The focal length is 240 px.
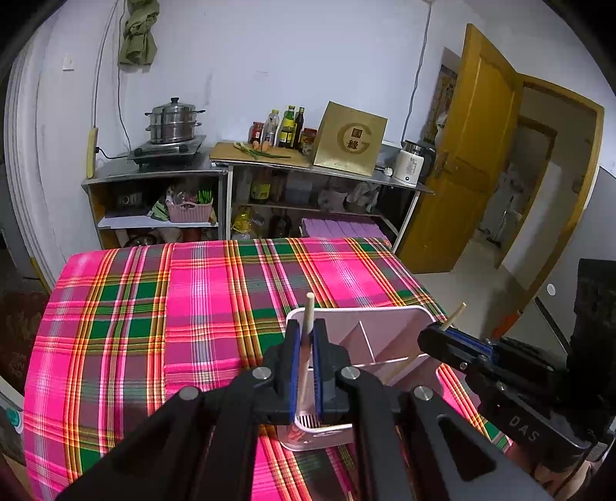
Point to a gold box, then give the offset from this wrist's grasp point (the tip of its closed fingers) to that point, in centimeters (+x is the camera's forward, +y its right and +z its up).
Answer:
(350, 139), offset (80.6, 20.6, 59.3)

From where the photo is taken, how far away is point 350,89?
3.737 feet

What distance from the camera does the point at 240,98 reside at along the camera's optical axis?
3.473 feet

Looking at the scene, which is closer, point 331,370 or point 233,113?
point 331,370

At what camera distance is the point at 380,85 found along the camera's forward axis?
113.4cm

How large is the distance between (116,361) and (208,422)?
287 mm

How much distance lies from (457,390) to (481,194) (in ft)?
5.87

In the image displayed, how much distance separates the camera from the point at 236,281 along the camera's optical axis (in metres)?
0.40

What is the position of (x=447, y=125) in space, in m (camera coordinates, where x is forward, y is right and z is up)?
(1.017, 0.837, 0.811)

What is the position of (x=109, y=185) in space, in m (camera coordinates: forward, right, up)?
(0.840, -0.987, 0.400)

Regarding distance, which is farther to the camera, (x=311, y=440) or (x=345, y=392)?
(x=311, y=440)

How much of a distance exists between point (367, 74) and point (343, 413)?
163.5cm

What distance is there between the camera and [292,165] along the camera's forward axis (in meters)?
0.95

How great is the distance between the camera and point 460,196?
1364mm

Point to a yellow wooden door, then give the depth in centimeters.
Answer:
[474, 147], 112.2 centimeters

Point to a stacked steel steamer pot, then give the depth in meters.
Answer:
(174, 121), 0.810 meters

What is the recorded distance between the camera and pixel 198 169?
84.7 centimetres

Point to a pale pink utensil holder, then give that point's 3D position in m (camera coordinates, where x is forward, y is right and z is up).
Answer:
[385,339], at (0.240, 0.088, -0.082)

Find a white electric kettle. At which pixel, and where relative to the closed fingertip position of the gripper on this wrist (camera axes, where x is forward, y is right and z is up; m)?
(414, 162), offset (0.924, 0.571, 0.567)

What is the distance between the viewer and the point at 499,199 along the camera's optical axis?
2631 millimetres

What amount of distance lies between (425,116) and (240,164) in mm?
1376

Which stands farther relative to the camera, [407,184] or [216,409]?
[407,184]
